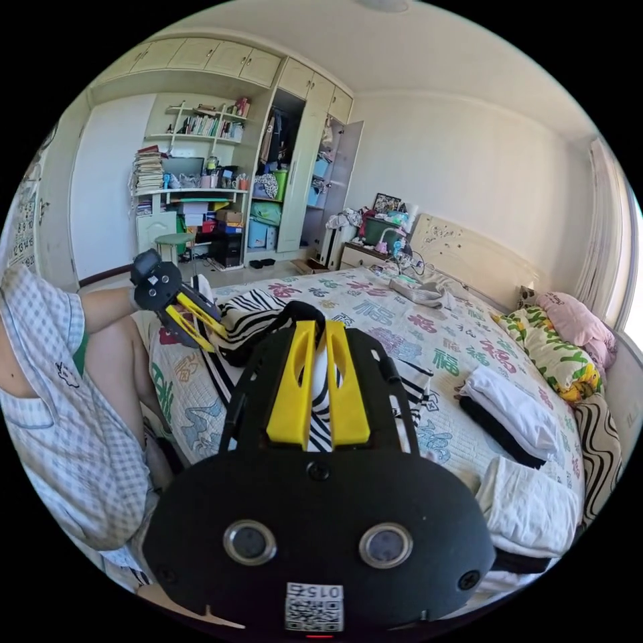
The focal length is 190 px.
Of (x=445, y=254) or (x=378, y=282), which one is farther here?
(x=445, y=254)

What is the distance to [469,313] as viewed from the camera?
1.16 meters

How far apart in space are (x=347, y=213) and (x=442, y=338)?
6.997 ft

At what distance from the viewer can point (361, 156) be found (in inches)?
90.12

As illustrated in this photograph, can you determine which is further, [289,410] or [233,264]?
[233,264]

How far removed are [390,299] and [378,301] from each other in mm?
111

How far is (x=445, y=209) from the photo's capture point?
185.9cm

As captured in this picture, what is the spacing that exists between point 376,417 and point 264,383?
4.7 centimetres

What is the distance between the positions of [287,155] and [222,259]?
1799 millimetres

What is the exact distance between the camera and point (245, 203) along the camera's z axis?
2.02 metres

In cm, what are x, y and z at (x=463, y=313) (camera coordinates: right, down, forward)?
(102.8, -8.8, 112.8)

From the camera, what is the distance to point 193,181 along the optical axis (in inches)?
60.04

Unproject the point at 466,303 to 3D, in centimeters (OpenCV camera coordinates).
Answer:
(128.0, -18.9, 136.4)

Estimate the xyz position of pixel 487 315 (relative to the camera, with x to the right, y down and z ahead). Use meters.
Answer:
(1.470, -0.090, 1.272)

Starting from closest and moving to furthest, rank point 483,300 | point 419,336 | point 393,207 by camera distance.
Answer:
point 419,336 → point 483,300 → point 393,207

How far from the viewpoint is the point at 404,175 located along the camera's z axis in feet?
6.62

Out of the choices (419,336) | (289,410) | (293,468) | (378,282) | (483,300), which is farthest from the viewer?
(483,300)

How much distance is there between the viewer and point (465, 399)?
1.285 feet

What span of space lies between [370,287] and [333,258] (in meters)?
1.63

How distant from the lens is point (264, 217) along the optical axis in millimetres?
2389

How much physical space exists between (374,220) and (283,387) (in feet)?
8.50

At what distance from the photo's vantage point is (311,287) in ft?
2.73

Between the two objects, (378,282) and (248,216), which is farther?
(248,216)
